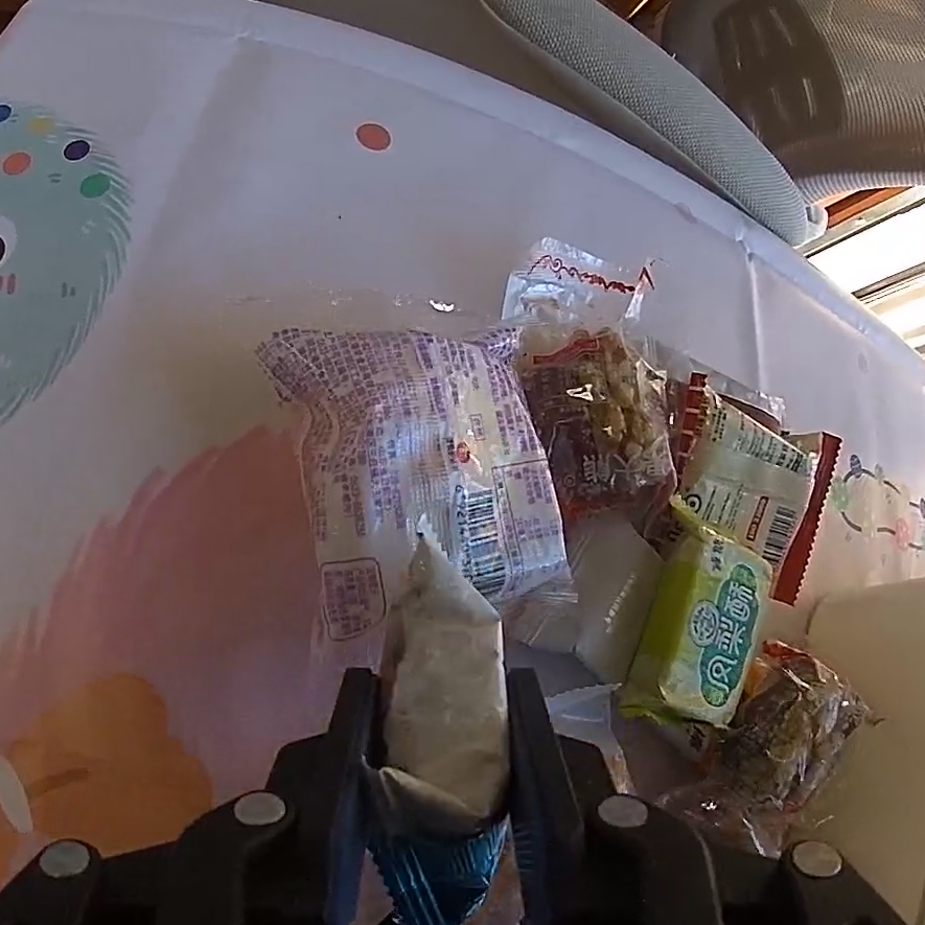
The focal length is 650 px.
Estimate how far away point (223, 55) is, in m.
0.178
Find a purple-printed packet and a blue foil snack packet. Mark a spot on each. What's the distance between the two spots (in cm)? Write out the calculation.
Purple-printed packet: at (423, 468), depth: about 14.5 cm
Blue foil snack packet: at (437, 855), depth: about 9.8 cm
Gap in the image plane: about 6.8 cm
Depth gap = 14.5 - 9.8 = 4.7 cm
Distance = sqrt(gap in the image plane^2 + depth gap^2) = sqrt(6.8^2 + 4.7^2) = 8.3 cm
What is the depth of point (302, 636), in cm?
17.0
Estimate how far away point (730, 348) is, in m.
0.253
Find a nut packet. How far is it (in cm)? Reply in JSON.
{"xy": [588, 426], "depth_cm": 18.6}
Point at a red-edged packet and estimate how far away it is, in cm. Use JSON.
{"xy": [756, 479], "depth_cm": 20.7}
